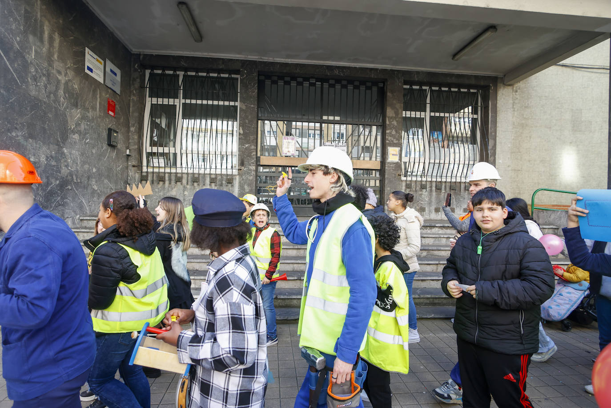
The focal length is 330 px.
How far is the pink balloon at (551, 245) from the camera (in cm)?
422.3
